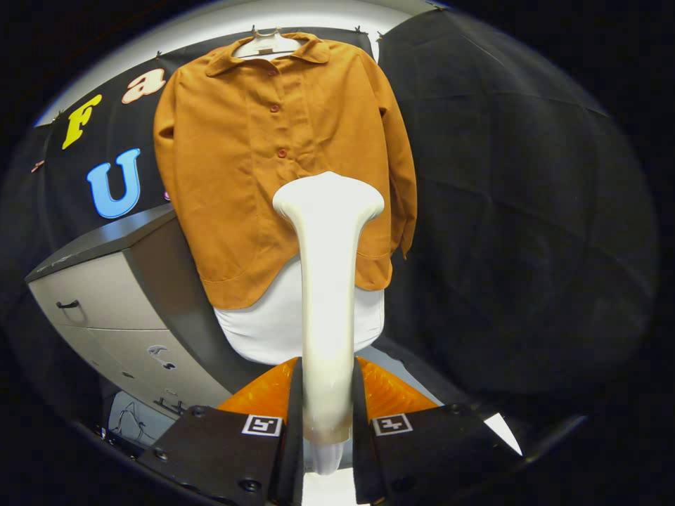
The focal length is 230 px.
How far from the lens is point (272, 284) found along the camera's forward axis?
42.8cm

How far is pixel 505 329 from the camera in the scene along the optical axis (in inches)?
22.40

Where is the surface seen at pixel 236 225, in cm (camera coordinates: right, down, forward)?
(-17.2, -5.5, 36.7)

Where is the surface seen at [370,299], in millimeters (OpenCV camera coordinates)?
(73, 118, 496)

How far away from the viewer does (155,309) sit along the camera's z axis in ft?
0.865

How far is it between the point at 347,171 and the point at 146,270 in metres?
0.374

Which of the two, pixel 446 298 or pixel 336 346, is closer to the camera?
pixel 336 346

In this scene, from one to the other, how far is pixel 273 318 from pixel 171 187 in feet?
1.186

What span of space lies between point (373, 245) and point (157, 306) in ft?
1.343

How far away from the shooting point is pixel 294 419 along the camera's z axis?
0.226 feet

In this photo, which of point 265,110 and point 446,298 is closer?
point 265,110

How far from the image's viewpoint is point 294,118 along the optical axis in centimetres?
32.6

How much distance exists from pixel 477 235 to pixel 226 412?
776 millimetres

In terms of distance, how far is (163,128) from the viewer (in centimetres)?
26.7

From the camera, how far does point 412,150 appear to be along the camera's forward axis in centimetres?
81.9

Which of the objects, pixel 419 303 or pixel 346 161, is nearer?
pixel 346 161

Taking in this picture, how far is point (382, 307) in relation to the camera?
530 mm
